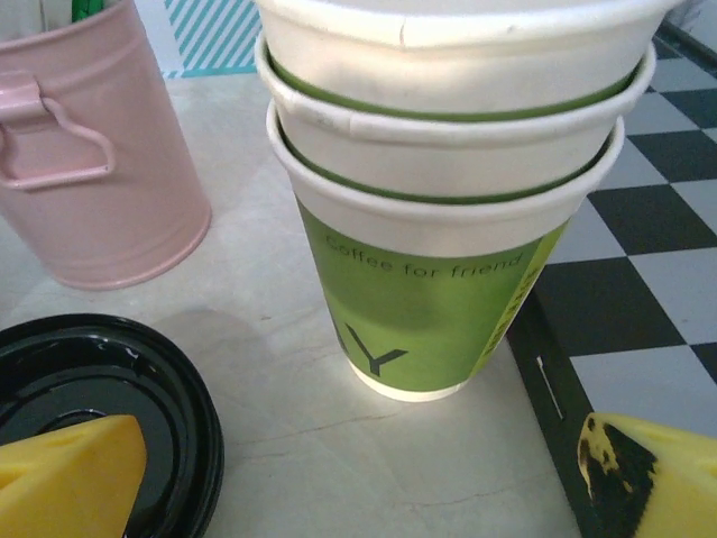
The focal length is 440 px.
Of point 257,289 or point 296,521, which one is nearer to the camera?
point 296,521

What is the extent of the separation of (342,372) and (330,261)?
0.080 m

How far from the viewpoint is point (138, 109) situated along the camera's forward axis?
179mm

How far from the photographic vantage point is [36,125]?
153mm

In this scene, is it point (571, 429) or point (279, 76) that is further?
point (571, 429)

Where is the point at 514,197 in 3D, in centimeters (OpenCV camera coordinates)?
(3.1, -1.4, 8.8)

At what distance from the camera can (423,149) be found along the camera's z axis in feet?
0.257

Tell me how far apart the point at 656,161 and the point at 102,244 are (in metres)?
0.262

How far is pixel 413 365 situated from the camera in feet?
0.478

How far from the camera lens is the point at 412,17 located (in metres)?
0.062

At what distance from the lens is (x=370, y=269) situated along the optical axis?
110 millimetres

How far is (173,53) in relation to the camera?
1.311 ft

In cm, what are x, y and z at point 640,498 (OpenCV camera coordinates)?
(4.8, 3.9, 7.5)

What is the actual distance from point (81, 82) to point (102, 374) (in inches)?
4.08

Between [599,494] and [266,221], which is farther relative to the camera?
[266,221]

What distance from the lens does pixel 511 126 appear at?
0.074m

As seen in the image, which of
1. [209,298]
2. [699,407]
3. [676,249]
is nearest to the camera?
[699,407]

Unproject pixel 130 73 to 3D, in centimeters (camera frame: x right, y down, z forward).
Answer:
(-9.0, -7.7, 17.1)

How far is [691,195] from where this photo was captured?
0.629ft

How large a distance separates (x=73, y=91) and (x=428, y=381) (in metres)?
0.162

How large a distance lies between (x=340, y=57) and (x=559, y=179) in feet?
0.162

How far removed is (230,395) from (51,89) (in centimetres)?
12.9

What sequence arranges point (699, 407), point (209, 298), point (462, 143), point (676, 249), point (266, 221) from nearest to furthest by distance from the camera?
point (462, 143) < point (699, 407) < point (676, 249) < point (209, 298) < point (266, 221)
